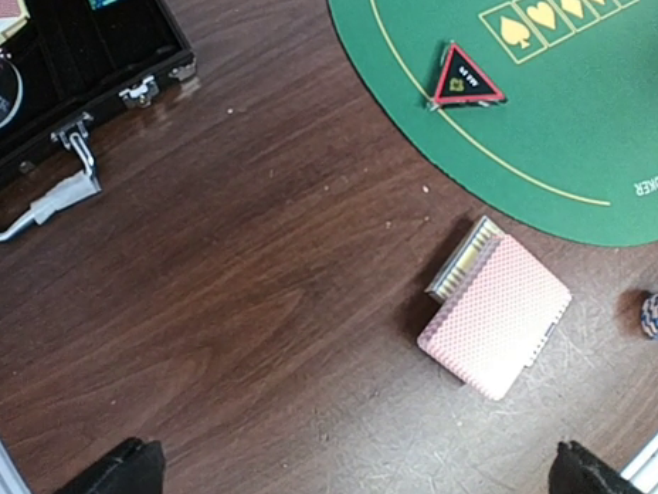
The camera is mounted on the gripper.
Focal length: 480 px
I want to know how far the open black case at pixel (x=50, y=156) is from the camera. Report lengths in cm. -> approx. 30.8 centimeters
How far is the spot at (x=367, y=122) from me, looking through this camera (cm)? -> approx. 34.2 centimeters
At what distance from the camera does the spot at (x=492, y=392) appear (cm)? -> approx. 28.4 centimeters
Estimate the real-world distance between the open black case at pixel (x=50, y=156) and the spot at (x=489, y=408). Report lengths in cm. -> approx. 36.8 centimeters
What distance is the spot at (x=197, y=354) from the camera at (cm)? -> approx. 30.3 centimeters
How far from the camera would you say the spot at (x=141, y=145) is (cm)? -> approx. 32.2 centimeters
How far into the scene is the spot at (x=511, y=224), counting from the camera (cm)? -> approx. 34.1 centimeters
